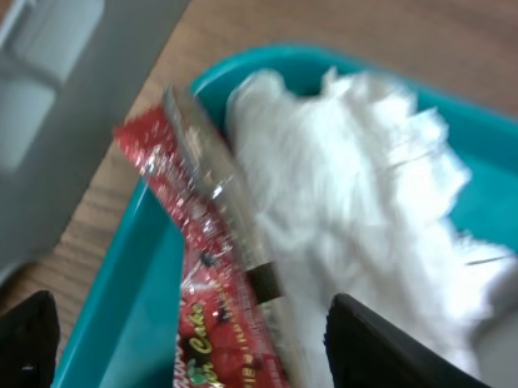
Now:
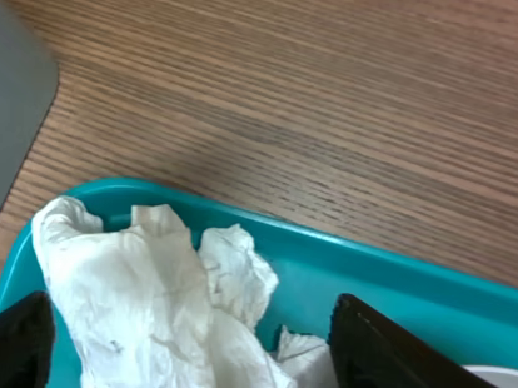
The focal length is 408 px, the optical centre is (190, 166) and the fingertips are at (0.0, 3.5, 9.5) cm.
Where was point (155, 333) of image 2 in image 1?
[367, 213]
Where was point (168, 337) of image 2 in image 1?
[380, 221]
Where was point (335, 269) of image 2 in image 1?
[514, 169]
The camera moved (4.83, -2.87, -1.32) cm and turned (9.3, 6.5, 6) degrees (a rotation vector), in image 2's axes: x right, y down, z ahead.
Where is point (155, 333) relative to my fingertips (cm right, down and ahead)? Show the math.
Match in image 1: (367, 213)
Lens distortion: small
With the camera's turn undone = (367, 213) rotated by (-9.3, -6.5, -6) degrees = (326, 262)
Disparity in x = 326 - 155 = 171 px
Pixels from centre = 326 - 190 = 136 px
Depth = (focal length * move right - pixels from centre * move ahead) / disparity = (408 * 4.83 - 136 * (-1.32)) / 171 = (1970.64 - (-179.52)) / 171 = 2150.16 / 171 = 12.6 cm
Right of the camera = (x - centre x) * depth / focal length = (155 - 190) * 12.6 / 408 = -1.1 cm
Down from the camera = (y - centre y) * depth / focal length = (333 - 166) * 12.6 / 408 = 5.2 cm
From the fingertips = (right, down, depth) - fingertips = (-1.1, 5.2, 12.6) - (0.0, 3.5, 9.5) = (-1.1, 1.7, 3.1) cm
Between the fingers? no
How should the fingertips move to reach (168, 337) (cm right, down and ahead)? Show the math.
Match in image 1: (380, 221)
Lens distortion: small
With the camera's turn undone = (380, 221) rotated by (-9.3, -6.5, -6) degrees = (339, 268)
Disparity in x = 339 - 168 = 171 px
Pixels from centre = 339 - 190 = 149 px
Depth = (focal length * move right - pixels from centre * move ahead) / disparity = (408 * 4.83 - 149 * (-1.32)) / 171 = (1970.64 - (-196.68)) / 171 = 2167.32 / 171 = 12.7 cm
Right of the camera = (x - centre x) * depth / focal length = (168 - 190) * 12.7 / 408 = -0.7 cm
Down from the camera = (y - centre y) * depth / focal length = (337 - 166) * 12.7 / 408 = 5.3 cm
From the fingertips = (right, down, depth) - fingertips = (-0.7, 5.3, 12.7) - (0.0, 3.5, 9.5) = (-0.7, 1.8, 3.2) cm
Between the fingers? no
